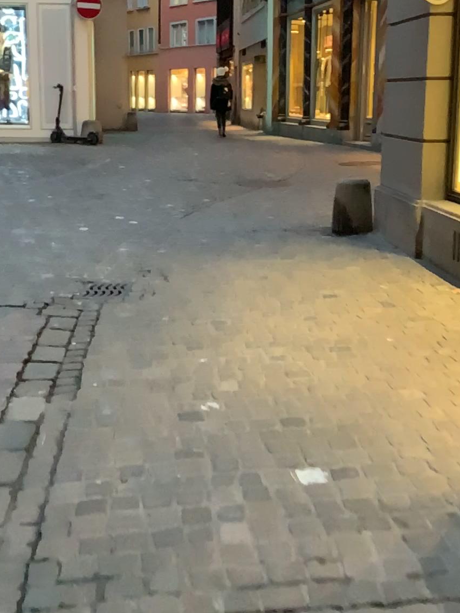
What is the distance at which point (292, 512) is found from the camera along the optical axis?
2.50 m

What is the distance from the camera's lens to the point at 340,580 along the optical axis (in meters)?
2.18

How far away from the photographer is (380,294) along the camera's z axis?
4.78 metres

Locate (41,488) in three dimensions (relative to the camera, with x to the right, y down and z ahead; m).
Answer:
(-0.58, 0.55, 2.67)

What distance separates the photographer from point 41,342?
4032 mm

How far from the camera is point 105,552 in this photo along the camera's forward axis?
2.33 m

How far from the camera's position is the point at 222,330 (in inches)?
165

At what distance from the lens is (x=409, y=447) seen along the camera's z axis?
2898 millimetres

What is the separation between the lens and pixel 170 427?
3095mm

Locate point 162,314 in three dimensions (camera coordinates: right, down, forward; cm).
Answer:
(-35, 4, 447)

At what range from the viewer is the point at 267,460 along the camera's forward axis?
2831 millimetres
